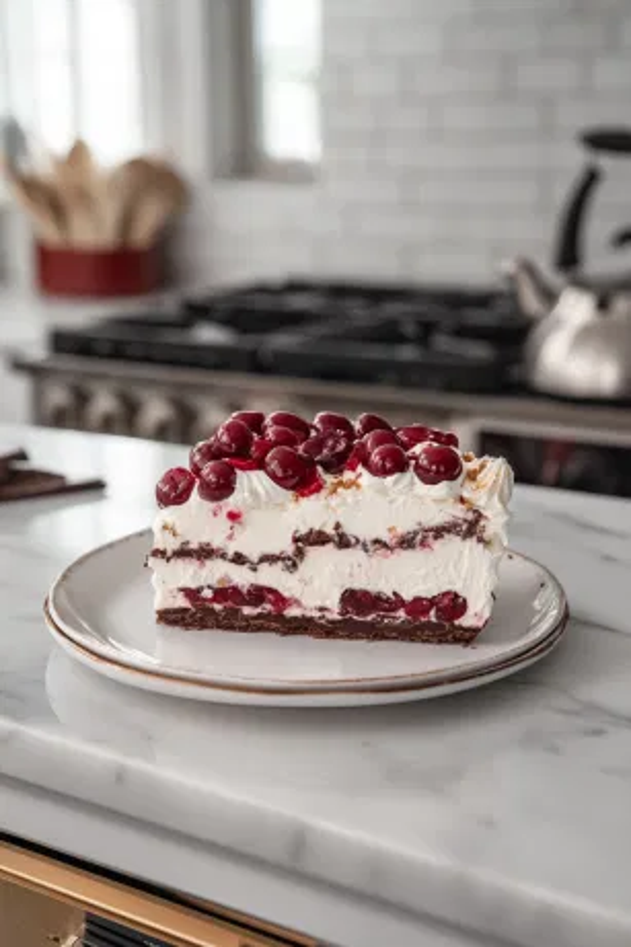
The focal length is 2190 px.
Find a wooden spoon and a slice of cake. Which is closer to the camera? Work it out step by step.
Wooden spoon: pixel (157, 206), depth ~ 231.4 cm
Slice of cake: pixel (329, 531), depth ~ 99.6 cm
Depths: 99.6 < 231.4
Answer: slice of cake
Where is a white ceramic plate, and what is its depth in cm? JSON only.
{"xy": [288, 664], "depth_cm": 96.3}
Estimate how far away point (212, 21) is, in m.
2.32
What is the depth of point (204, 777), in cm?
88.5
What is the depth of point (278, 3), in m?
2.31
